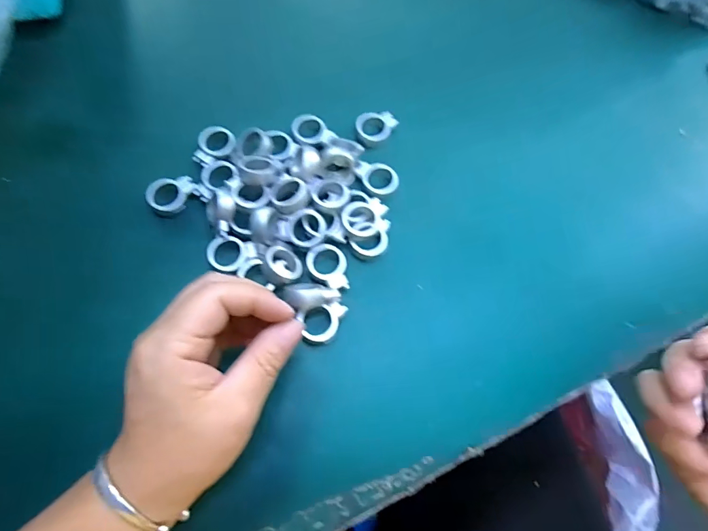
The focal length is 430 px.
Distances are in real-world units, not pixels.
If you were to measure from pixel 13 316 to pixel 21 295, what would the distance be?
1.5 cm

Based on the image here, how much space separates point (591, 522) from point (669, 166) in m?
0.311

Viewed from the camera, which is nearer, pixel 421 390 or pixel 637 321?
pixel 421 390

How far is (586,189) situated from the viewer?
0.356 metres

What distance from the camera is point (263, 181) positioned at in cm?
29.3

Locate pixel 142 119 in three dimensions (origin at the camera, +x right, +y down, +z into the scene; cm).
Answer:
(-18.5, -12.7, 36.0)

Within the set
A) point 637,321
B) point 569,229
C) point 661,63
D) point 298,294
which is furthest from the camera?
point 661,63

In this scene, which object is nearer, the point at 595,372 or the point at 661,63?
the point at 595,372

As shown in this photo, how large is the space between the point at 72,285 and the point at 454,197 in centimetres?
29.5

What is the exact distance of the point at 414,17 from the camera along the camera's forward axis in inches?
18.17

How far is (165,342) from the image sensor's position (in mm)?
185

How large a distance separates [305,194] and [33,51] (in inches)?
10.15

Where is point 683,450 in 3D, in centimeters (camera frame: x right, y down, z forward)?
(18.0, 10.2, 24.5)

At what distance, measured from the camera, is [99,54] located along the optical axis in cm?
35.5

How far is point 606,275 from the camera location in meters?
0.325

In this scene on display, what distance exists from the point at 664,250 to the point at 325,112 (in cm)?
31.8

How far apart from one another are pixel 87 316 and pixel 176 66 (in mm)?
244

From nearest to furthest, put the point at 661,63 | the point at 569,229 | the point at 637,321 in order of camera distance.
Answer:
the point at 637,321 < the point at 569,229 < the point at 661,63

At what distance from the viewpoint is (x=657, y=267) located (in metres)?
0.332

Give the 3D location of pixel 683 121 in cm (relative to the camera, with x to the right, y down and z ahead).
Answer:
(28.0, -12.3, 38.2)

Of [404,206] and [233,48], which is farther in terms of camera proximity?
[233,48]

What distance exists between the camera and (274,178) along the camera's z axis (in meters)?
0.298

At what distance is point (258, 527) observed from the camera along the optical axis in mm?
237
